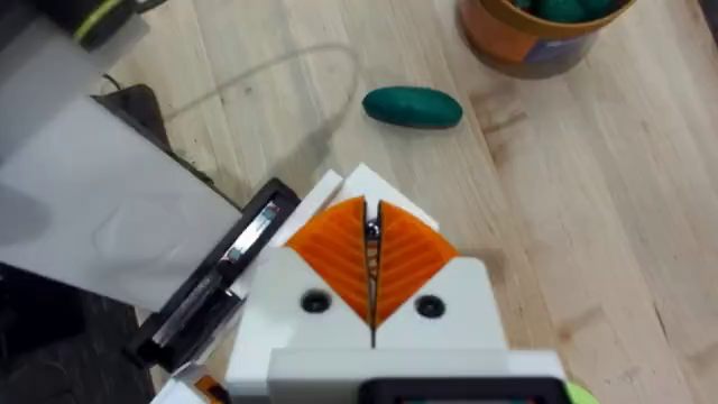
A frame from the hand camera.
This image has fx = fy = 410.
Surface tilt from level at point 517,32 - 86°
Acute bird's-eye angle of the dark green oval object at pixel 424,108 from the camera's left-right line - 6°
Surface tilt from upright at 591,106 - 90°
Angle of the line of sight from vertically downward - 6°
